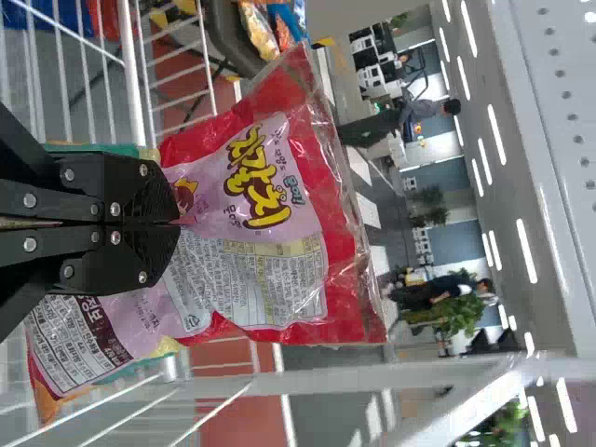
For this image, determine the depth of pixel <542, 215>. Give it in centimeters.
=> 25.3 centimeters.
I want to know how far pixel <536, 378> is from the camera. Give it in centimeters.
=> 24.8 centimeters.
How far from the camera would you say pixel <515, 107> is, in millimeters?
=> 261 millimeters.
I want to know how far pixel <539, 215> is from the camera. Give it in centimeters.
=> 25.8 centimeters.
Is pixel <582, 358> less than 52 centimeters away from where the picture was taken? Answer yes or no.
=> Yes.
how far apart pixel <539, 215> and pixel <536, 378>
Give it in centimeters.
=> 11.2 centimeters.
